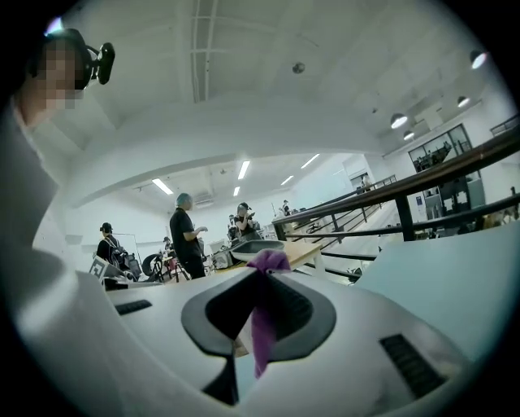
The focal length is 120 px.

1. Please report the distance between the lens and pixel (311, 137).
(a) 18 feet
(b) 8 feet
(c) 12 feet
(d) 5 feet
b
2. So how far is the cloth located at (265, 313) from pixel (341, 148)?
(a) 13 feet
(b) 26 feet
a
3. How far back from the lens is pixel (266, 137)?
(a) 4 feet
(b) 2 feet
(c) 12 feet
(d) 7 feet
d
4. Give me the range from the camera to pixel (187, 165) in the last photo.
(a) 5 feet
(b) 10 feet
a
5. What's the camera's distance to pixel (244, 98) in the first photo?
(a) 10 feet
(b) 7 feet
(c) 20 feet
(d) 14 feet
b
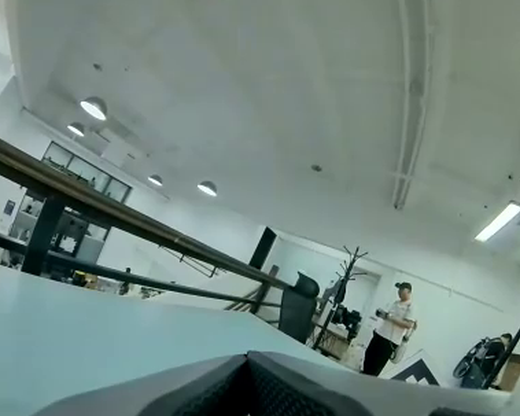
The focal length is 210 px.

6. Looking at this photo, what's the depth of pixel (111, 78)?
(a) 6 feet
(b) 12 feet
b
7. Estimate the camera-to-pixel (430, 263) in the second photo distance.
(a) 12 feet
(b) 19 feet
a
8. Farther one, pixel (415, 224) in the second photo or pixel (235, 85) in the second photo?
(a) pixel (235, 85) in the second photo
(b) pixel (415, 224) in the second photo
b
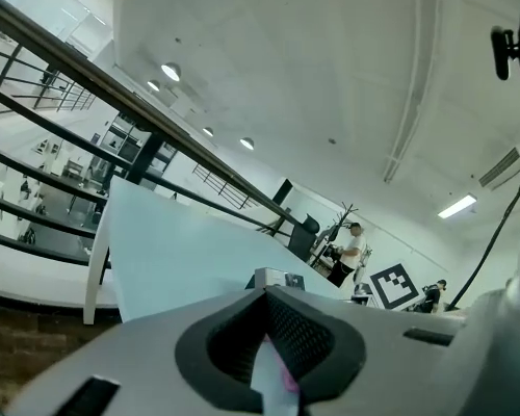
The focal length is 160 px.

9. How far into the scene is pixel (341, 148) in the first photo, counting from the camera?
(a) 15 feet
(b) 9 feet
b
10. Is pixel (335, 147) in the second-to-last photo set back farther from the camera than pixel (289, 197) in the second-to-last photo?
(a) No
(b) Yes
a
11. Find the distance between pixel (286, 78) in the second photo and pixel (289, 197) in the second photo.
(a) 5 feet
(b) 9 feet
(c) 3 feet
b
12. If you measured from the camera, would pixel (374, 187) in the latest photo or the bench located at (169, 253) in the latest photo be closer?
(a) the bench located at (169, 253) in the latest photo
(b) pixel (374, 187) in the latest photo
a
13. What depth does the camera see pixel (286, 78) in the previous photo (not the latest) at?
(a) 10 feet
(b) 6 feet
a
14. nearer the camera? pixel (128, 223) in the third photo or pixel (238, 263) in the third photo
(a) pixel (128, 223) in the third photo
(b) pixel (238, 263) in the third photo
a
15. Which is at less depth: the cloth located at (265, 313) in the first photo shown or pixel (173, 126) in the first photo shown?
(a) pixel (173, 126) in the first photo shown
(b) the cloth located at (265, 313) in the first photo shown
b
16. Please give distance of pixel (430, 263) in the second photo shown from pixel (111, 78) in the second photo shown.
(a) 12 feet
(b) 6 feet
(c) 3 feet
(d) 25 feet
d
